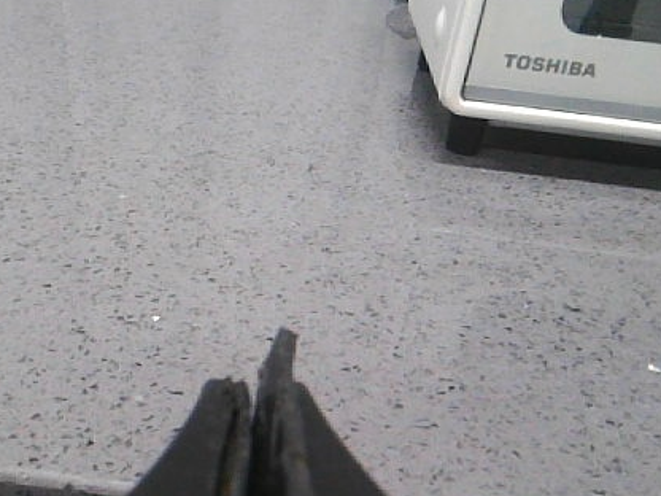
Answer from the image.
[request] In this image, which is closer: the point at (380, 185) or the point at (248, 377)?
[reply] It looks like the point at (248, 377) is nearer.
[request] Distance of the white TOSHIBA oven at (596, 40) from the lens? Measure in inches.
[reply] It's roughly 14.1 in from the lens.
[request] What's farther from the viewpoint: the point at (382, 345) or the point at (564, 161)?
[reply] That's the point at (564, 161).
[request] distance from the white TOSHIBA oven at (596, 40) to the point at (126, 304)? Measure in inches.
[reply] Around 9.4 in, point to point.
